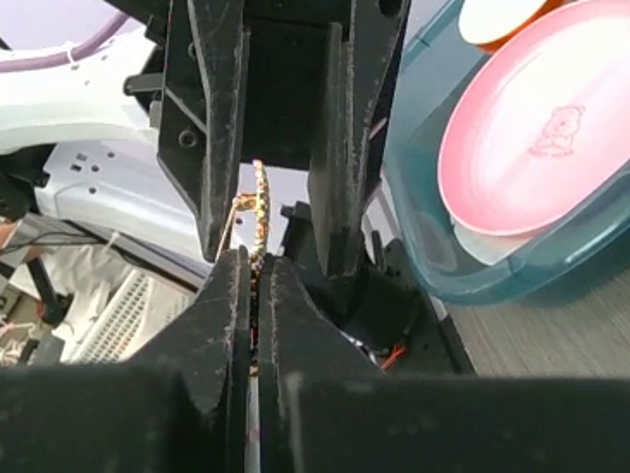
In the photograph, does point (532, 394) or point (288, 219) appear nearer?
point (532, 394)

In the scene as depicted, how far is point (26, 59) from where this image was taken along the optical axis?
42.6 centimetres

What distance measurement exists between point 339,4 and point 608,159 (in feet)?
0.996

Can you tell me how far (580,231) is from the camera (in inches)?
15.53

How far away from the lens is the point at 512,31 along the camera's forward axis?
56.2 cm

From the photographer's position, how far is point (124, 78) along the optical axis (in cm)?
38.1

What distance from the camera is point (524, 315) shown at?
1.660ft

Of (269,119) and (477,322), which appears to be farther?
(477,322)

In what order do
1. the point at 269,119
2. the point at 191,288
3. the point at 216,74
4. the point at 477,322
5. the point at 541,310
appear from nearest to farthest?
the point at 216,74
the point at 269,119
the point at 541,310
the point at 477,322
the point at 191,288

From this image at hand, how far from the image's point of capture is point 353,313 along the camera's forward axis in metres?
0.554

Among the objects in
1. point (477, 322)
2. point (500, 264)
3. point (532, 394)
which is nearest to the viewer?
point (532, 394)

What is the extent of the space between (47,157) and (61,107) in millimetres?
105

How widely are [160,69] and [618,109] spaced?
0.305 m

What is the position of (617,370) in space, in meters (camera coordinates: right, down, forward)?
(0.182, 0.080, 0.424)

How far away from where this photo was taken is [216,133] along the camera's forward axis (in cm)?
17.5

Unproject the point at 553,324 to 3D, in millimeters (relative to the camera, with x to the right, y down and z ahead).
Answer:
(164, 60, 480)

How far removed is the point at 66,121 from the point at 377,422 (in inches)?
16.82

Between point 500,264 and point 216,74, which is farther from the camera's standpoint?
point 500,264

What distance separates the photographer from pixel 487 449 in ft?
0.109

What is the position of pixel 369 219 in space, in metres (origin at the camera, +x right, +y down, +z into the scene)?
(0.059, -0.020, 0.748)

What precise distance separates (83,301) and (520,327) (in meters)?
1.130

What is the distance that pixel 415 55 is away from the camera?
0.692 meters
